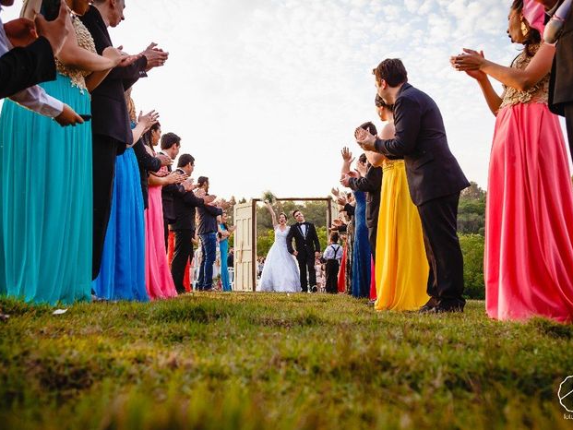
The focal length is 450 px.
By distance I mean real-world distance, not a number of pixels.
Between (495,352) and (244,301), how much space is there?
3.27 m

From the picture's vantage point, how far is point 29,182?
3.51 m

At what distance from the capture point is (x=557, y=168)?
357cm

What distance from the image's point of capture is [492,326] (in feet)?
10.0

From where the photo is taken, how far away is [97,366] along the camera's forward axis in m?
1.64

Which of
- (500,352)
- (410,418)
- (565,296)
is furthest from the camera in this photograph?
(565,296)

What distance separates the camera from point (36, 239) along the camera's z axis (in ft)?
11.3

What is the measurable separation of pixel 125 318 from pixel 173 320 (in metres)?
0.32

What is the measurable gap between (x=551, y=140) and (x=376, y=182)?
308 cm

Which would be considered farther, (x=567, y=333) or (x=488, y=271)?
(x=488, y=271)

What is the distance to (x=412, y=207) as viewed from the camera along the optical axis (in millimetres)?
5273

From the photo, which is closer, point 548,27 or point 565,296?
point 548,27

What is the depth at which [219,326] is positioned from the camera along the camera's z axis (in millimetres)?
2746

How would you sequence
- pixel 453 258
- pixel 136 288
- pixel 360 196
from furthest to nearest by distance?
pixel 360 196
pixel 136 288
pixel 453 258

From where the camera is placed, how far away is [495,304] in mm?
3816

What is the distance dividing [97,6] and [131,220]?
231 cm

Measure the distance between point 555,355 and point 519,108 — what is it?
8.05ft

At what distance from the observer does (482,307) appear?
5.47 m

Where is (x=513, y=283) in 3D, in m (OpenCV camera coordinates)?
(1.78, 0.54, 3.57)

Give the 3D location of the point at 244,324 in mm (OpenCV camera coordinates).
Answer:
(-264, 680, 2813)

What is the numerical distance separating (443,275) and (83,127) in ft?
11.9

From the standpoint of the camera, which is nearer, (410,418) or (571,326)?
(410,418)

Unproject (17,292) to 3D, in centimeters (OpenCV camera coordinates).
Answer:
(-198, 57, 332)
